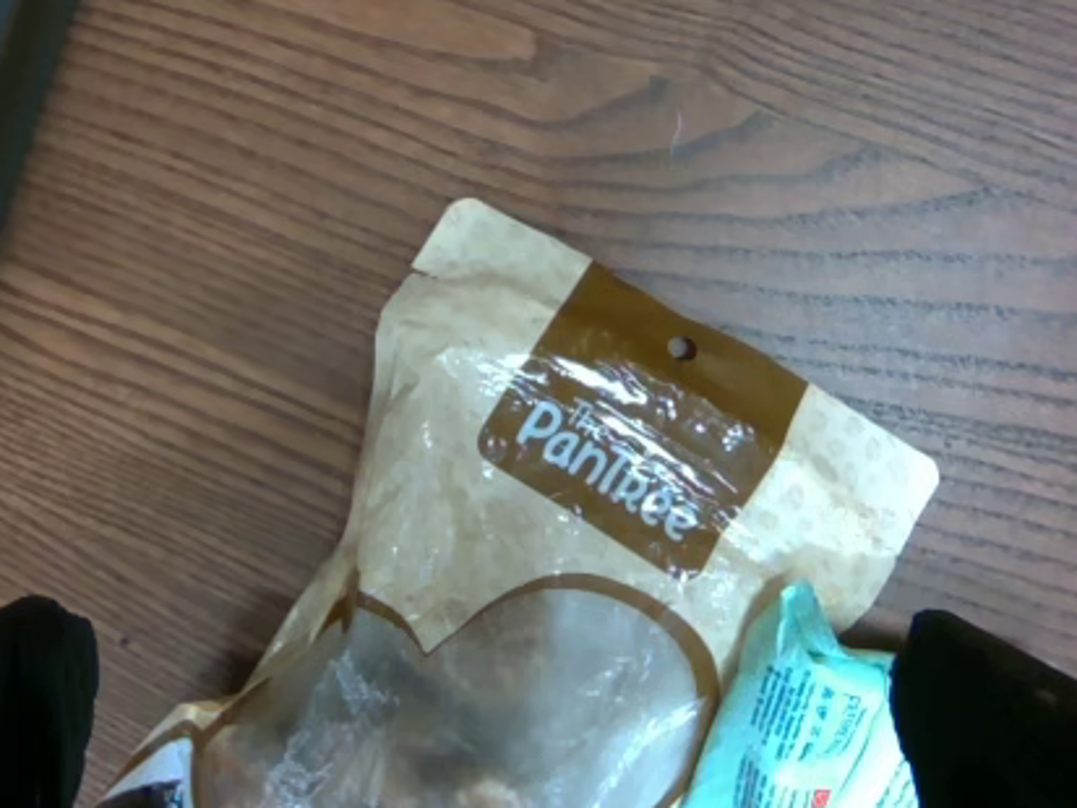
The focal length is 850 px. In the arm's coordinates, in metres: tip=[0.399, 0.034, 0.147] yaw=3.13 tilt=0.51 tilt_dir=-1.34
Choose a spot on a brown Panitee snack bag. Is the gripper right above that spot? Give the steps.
Brown Panitee snack bag: pixel (614, 478)
Where the gripper would land: (544, 497)
Error right in the picture ≈ 0.018 m
Error up in the picture ≈ 0.005 m
Picture right, in the arm's axes = (cos(yaw), sin(yaw)) = (cos(3.13), sin(3.13)) = (-1.000, 0.012)
Picture up, in the arm's axes = (-sin(yaw), cos(yaw)) = (-0.012, -1.000)
Move = error right · picture right + error up · picture up = 0.018 · (-1.000, 0.012) + 0.005 · (-0.012, -1.000) = (-0.018, -0.005) m
New position = tip + move = (0.399, 0.034) + (-0.018, -0.005) = (0.381, 0.029) m
Distance to move = √((-0.018)² + (-0.005)²) = 0.019 m
Lined up (within 0.02 m)? 0.019 < 0.02, so yes
